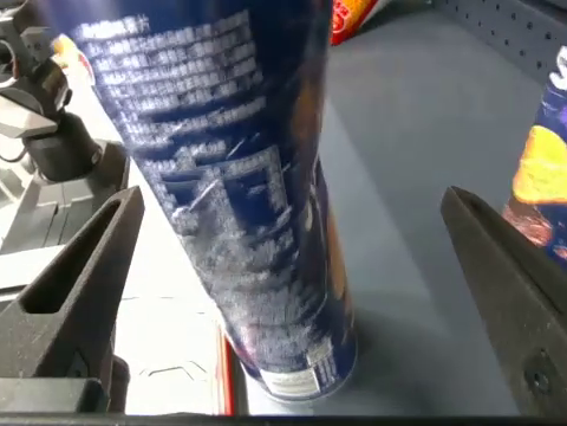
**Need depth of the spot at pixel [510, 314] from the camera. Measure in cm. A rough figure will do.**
9cm

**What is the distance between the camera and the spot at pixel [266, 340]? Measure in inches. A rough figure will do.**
6in

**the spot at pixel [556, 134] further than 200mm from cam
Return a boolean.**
False

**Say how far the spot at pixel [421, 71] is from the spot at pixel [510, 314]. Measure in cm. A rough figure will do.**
37cm

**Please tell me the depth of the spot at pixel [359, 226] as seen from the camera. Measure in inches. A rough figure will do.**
12in

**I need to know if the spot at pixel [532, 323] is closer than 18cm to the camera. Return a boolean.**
True

